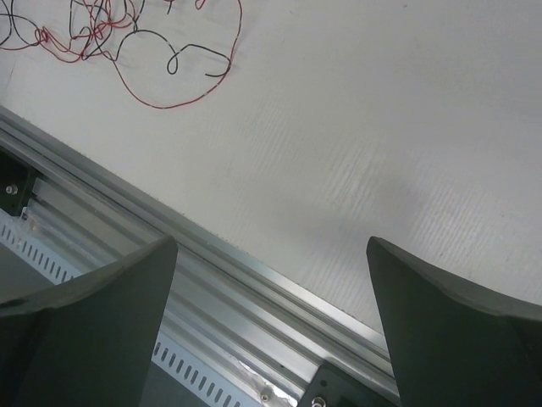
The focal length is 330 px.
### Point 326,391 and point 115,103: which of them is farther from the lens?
point 115,103

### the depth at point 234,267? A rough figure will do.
approx. 13 inches

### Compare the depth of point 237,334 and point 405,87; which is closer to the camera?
point 405,87

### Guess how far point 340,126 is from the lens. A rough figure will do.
approx. 12 inches

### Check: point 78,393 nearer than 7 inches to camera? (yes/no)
yes

